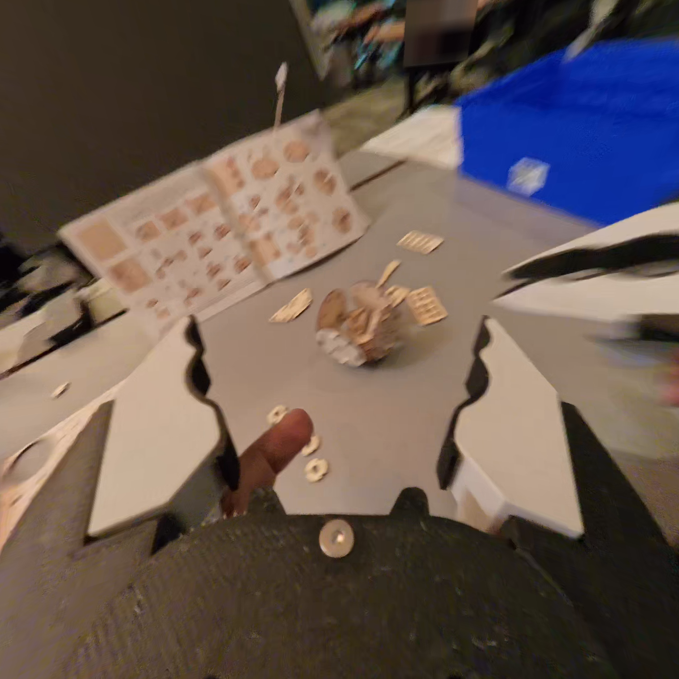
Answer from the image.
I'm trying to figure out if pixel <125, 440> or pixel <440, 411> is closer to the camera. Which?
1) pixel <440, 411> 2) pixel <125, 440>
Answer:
2
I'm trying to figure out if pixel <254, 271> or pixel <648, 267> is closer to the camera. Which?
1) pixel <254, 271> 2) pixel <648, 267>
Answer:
2
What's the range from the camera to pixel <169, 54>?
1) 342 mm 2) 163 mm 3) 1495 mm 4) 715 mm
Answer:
1
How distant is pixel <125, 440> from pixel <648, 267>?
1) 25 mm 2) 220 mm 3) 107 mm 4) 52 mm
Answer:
2
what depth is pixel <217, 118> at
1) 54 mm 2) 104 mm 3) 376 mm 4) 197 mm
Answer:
3
